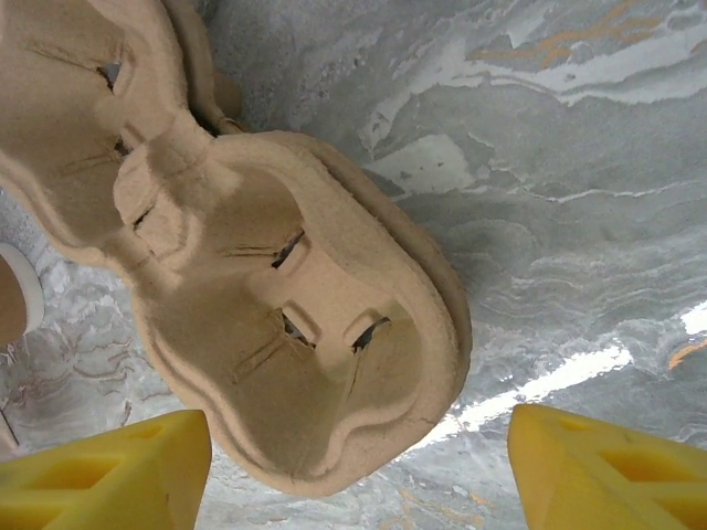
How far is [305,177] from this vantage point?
108mm

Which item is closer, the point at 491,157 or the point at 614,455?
the point at 614,455

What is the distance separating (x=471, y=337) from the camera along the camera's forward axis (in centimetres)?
11.1

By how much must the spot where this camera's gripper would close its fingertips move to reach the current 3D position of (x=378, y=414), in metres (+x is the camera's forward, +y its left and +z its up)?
(0.025, -0.005, -0.005)

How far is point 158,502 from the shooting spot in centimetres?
7.1

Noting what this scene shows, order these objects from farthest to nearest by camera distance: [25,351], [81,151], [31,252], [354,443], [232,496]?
[25,351] > [31,252] > [232,496] > [81,151] > [354,443]

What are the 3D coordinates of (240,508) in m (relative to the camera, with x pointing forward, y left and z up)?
(0.239, 0.064, -0.136)

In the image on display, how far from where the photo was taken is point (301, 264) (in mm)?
167

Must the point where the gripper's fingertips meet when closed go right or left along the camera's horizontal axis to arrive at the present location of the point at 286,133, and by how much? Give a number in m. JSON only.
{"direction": "left", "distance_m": 0.019}

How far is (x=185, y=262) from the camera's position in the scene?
0.139 meters

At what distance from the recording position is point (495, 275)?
0.147 meters

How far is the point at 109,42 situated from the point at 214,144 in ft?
0.325

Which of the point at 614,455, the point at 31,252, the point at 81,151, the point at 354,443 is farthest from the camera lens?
the point at 31,252

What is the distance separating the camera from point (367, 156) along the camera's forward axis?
0.513ft

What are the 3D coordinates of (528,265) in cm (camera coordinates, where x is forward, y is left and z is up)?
(14.2, -5.7, 0.0)

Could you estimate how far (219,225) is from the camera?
0.135 meters

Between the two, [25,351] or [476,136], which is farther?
[25,351]

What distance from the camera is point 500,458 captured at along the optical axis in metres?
0.163

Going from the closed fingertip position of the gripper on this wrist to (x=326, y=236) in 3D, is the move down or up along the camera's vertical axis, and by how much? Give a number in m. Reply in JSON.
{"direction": "up", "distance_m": 0.043}

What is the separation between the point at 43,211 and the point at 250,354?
0.319 ft

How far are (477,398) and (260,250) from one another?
98 mm

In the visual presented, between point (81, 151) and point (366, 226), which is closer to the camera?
point (366, 226)

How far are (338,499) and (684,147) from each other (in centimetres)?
19.5

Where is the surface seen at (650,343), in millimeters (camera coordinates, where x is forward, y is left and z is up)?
(132, -91, -24)

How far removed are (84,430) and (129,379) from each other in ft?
0.254

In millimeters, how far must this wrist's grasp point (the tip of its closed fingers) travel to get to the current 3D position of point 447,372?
26

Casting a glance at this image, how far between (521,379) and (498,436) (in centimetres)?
2.6
